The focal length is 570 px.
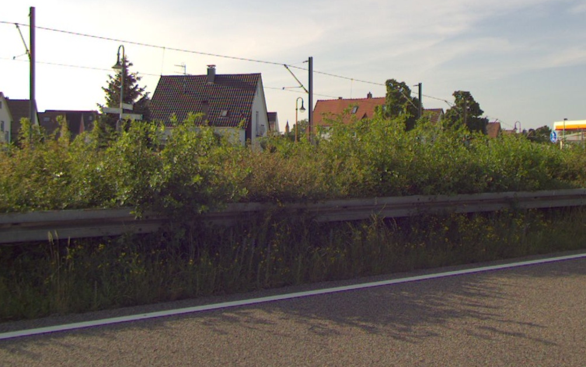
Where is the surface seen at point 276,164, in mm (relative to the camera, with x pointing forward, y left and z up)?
(8214, 236, 264)

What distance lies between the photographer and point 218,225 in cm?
628

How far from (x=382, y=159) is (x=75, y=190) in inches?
167

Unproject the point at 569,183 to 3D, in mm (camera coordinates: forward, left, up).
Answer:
(10429, -4846, 22)

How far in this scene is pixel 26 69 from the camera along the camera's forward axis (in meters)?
21.4

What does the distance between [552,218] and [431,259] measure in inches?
131

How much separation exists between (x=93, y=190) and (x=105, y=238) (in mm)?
554

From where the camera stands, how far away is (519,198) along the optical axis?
31.1 feet

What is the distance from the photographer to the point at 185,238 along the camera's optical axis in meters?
6.31

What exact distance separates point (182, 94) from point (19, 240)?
46.5 m

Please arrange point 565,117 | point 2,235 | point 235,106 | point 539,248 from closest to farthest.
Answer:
point 2,235 → point 539,248 → point 235,106 → point 565,117

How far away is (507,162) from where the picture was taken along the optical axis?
33.0 ft

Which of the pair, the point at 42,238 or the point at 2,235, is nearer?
the point at 2,235

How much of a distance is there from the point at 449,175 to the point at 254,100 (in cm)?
4487

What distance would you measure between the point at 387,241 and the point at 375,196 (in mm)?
641

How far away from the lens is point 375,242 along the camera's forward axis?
24.3 feet

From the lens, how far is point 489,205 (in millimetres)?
8717

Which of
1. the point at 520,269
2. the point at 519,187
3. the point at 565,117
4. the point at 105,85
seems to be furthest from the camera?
the point at 565,117

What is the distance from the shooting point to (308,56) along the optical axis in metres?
32.5

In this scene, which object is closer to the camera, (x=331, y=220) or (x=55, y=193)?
(x=55, y=193)

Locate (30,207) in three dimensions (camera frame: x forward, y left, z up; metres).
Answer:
(5.58, 2.60, -0.23)

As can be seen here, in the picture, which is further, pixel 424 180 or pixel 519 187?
pixel 519 187

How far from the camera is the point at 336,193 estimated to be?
24.6ft
